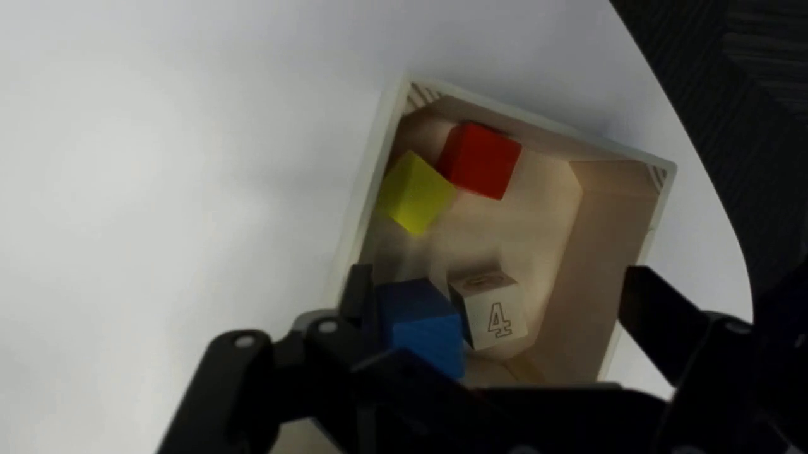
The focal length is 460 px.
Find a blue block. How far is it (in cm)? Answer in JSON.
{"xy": [419, 317], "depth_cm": 20.6}
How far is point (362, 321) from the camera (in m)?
0.127
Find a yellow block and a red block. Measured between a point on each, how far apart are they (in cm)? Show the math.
Yellow block: at (416, 193), depth: about 21.8 cm
Red block: at (478, 159), depth: about 22.2 cm
Difference across the image: about 3.4 cm
Depth difference = 22.2 - 21.8 = 0.4 cm
Straight-line distance = sqrt(difference across the image^2 + depth difference^2) = sqrt(3.4^2 + 0.4^2) = 3.4 cm
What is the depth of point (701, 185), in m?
0.282
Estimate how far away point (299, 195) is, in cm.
24.0
